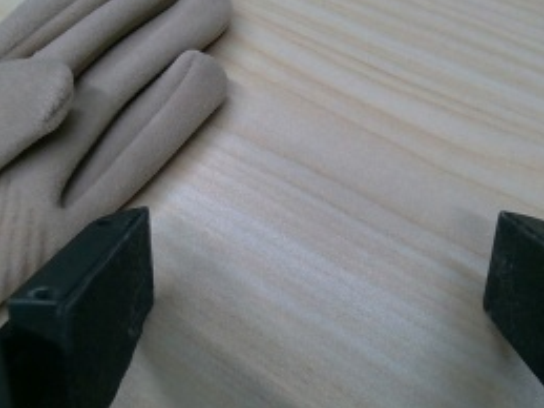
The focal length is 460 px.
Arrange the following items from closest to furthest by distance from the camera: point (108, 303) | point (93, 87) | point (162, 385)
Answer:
point (108, 303), point (162, 385), point (93, 87)

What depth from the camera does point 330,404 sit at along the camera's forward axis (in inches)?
3.71

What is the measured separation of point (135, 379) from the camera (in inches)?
3.83

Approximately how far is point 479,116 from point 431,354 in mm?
70

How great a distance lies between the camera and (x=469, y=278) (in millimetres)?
106

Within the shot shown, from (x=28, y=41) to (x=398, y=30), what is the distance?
112 mm

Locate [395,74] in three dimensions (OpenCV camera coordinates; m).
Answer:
(0.038, -0.039, 0.138)

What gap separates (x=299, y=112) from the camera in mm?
131

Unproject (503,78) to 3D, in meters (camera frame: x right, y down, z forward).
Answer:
(0.069, -0.038, 0.136)

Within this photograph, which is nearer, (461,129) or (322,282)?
(322,282)

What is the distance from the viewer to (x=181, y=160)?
12.4 cm

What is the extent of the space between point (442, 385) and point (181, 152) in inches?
3.35

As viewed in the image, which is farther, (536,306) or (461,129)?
(461,129)

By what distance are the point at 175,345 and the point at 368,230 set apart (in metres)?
0.053

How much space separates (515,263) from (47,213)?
0.092m

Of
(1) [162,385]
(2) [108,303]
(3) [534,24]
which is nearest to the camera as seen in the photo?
(2) [108,303]

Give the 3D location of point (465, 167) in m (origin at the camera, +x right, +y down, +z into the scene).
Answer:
(0.052, -0.010, 0.121)

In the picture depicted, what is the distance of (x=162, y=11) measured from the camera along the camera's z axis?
13.9 cm

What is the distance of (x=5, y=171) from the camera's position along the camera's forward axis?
0.363 feet

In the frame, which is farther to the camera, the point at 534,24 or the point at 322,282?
the point at 534,24

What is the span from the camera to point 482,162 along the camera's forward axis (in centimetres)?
12.2

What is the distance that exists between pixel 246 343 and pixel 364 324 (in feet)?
0.087

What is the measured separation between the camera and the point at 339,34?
5.76 inches
